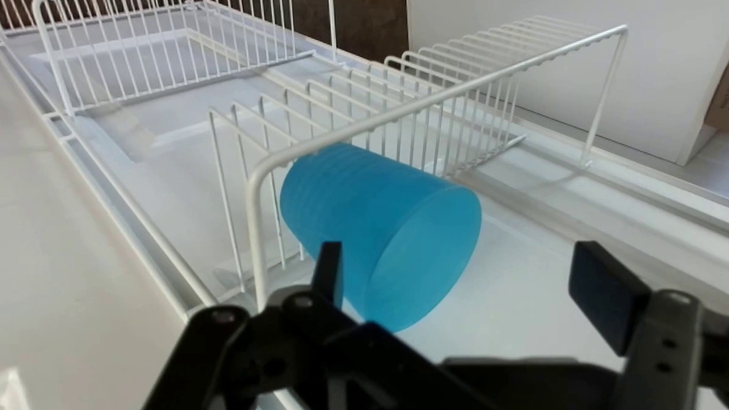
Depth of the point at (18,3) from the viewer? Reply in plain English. Measured from the camera, the point at (18,3) is 699 mm away.
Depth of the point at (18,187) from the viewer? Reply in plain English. Measured from the camera, the point at (18,187) is 345 mm away.
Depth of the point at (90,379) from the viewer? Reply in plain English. Measured from the camera, the point at (90,379) is 215 mm away.
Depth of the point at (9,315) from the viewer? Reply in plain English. Measured from the camera, the point at (9,315) is 246 mm away.
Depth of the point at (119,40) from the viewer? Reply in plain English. Measured from the camera, the point at (119,40) is 639 mm away.
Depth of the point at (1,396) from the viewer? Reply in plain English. Measured from the camera, the point at (1,396) is 210 mm away.
